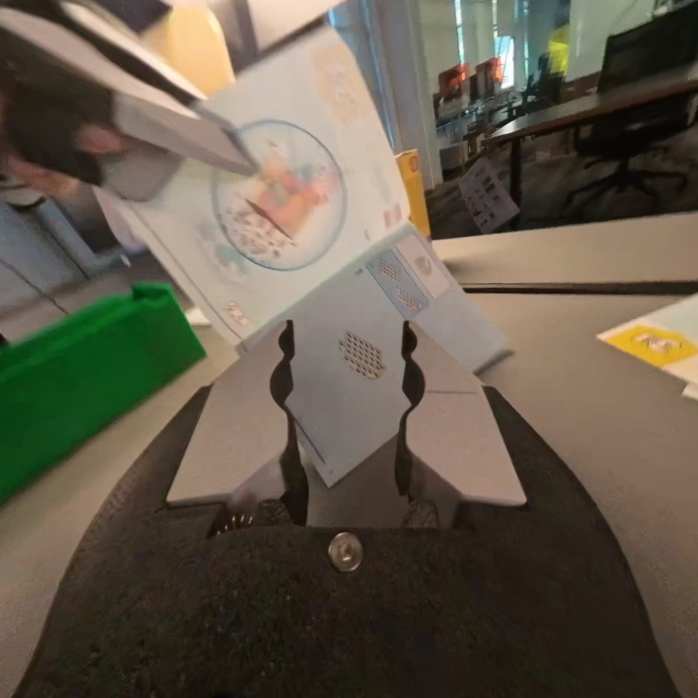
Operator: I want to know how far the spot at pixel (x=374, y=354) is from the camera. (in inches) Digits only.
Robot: 8.3
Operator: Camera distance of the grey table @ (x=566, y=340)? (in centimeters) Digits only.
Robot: 22.0
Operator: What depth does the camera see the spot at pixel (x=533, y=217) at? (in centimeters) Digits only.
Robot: 245.2
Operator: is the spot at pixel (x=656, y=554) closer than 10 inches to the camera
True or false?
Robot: True.
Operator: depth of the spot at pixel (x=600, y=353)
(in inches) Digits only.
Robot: 7.9
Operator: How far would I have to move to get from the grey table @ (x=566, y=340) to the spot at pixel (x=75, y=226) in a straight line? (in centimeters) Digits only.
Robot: 158.6
